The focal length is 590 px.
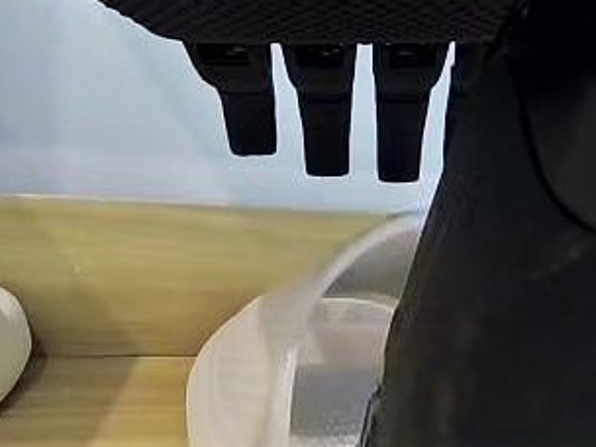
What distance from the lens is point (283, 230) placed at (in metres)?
0.297

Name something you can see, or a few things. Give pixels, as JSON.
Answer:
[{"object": "pink slipper", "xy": [257, 414]}]

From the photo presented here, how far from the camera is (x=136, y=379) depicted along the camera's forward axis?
276 mm

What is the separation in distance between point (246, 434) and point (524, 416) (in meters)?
0.104

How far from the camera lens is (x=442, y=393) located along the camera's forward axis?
2.70 inches

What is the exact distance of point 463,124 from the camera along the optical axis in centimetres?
6.2

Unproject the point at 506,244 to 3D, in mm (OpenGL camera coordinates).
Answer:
(21, -2, -57)

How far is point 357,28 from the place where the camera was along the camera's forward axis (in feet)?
0.268

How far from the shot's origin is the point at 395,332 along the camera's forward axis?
0.079 m

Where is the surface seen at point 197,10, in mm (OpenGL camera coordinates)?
(-13, 28, -78)

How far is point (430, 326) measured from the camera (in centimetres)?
6.9

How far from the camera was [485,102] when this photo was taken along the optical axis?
0.058 m
